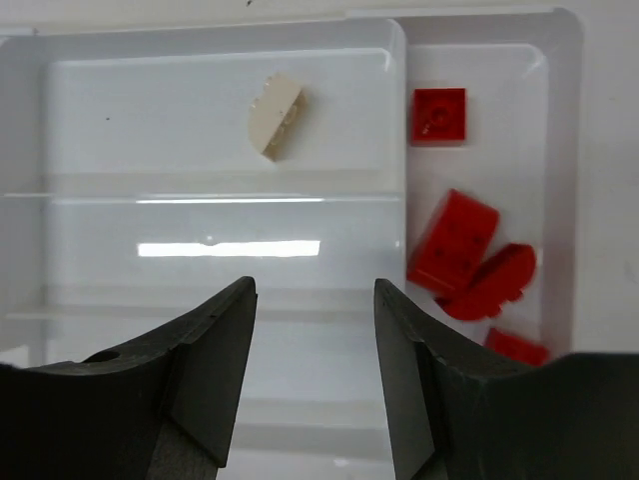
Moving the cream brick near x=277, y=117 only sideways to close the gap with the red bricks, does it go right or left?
right

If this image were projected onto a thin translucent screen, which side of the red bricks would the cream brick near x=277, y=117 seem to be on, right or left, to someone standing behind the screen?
right

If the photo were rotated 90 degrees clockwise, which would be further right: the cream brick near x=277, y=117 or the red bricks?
the cream brick

